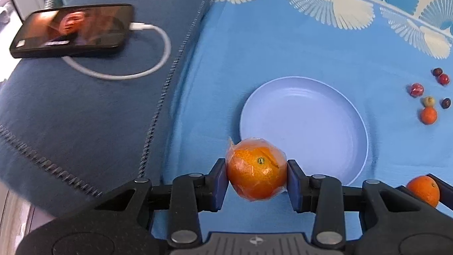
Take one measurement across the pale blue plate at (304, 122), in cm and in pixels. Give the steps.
True size ≈ 20.8 cm
Edge pixels: (251, 94), (369, 157)
Apparent size = √((369 − 251)² + (157 − 94)²) = 134 px
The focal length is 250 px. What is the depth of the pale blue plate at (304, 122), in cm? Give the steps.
Depth = focal length × true size / apparent size = 250 × 20.8 / 134 = 38.8 cm
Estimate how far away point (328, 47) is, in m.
0.511
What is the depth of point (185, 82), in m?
0.382
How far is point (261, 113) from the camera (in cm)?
38.0
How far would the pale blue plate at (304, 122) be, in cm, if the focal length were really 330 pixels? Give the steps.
Depth = focal length × true size / apparent size = 330 × 20.8 / 134 = 51.2 cm
